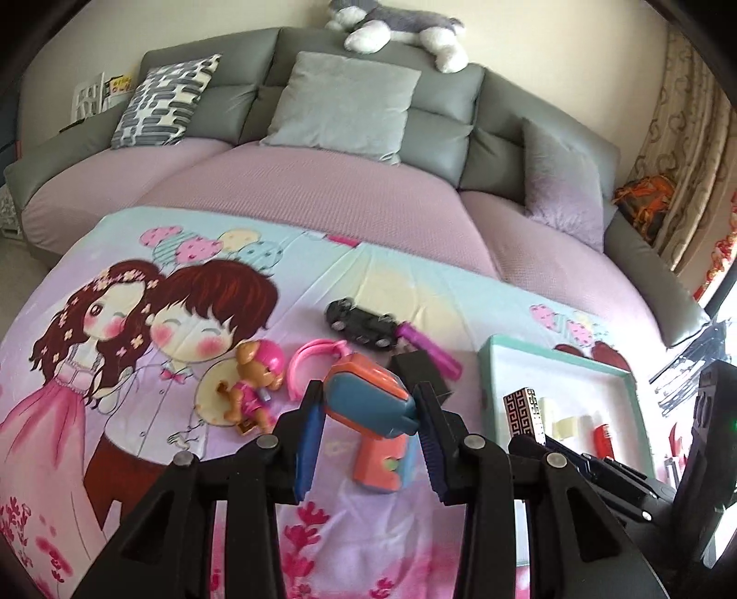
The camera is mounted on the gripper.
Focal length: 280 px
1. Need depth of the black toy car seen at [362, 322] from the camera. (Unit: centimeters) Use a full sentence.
The distance from the camera to the black toy car seen at [362, 322] is 26.7 cm.
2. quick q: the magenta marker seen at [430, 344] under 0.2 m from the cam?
no
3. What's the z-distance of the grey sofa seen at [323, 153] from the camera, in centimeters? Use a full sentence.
From the lens, the grey sofa seen at [323, 153] is about 65.6 cm away.
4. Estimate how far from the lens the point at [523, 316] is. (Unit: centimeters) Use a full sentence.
The camera is separated from the point at [523, 316] by 37.0 cm.
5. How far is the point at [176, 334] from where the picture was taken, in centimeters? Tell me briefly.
The point at [176, 334] sits 22.7 cm from the camera.
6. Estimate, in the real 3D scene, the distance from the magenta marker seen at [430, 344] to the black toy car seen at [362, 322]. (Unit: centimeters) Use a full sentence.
The black toy car seen at [362, 322] lies at a distance from the magenta marker seen at [430, 344] of about 7.0 cm.
